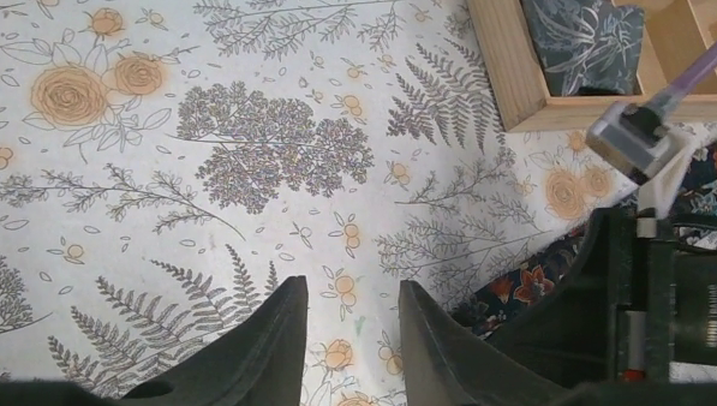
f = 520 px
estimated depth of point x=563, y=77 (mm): 381
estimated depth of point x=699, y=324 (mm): 235
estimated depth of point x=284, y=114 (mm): 352
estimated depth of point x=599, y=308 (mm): 261
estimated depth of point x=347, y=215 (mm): 346
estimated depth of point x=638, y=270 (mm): 251
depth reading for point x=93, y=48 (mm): 316
